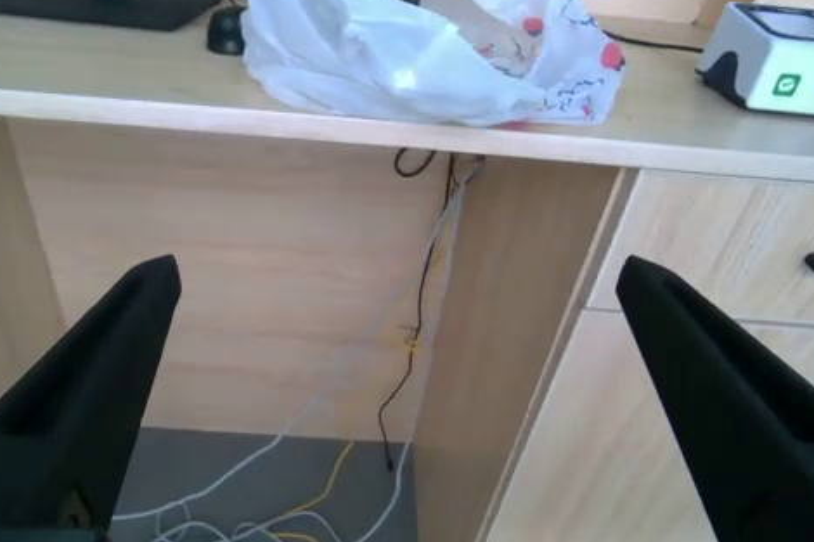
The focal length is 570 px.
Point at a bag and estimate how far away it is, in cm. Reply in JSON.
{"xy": [414, 52], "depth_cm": 30.6}
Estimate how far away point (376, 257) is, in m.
1.006
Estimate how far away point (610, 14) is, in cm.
79.8
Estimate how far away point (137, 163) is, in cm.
91.3
